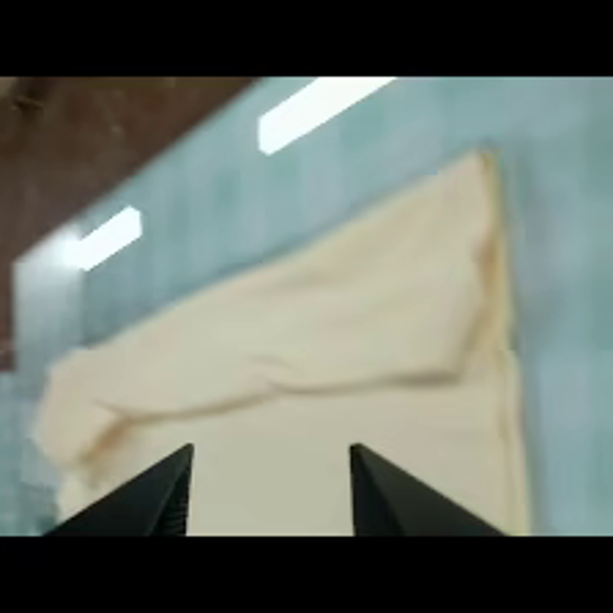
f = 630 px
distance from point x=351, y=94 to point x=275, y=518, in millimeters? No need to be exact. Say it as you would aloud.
three hundred five millimetres
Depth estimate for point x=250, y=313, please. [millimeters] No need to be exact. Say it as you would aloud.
four hundred eighty-seven millimetres
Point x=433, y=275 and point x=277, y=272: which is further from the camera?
point x=277, y=272
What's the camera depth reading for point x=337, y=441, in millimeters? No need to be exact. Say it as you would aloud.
four hundred seventeen millimetres
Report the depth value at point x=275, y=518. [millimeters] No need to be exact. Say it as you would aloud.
four hundred seventy-seven millimetres
